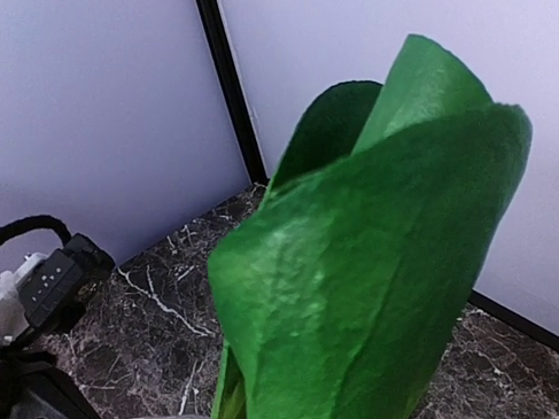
In this image, the depth of the green leaves at column 366, row 284 is roughly 5.8 cm.
In this image, the depth of the point at column 196, row 260 is roughly 69.2 cm.
In this image, the depth of the point at column 457, row 88 is roughly 6.0 cm.
In this image, the depth of the point at column 168, row 238 is roughly 76.4 cm.
